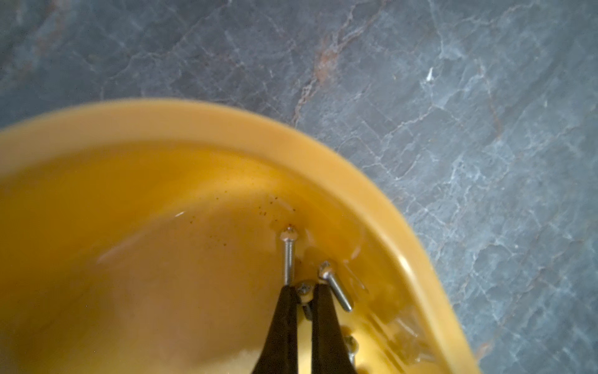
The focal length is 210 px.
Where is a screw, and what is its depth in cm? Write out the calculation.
Pixel: (327, 274)
Endpoints: (321, 264), (348, 311)
Apparent size = √((348 - 321)² + (311 - 264)²) = 54 px
Real size ≈ 2.5 cm
Distance from the camera = focal length · real size / apparent size = 210 · 2.5 / 54 = 9.7 cm
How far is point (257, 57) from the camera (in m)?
0.09
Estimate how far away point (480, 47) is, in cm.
10.8
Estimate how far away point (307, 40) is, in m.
0.10
